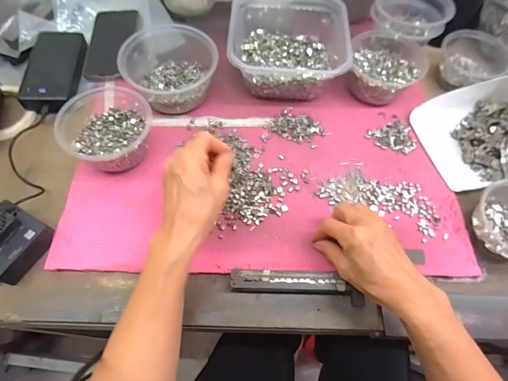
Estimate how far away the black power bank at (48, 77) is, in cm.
48.3
